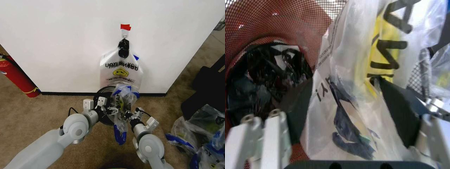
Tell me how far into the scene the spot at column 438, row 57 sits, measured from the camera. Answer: 579 millimeters.
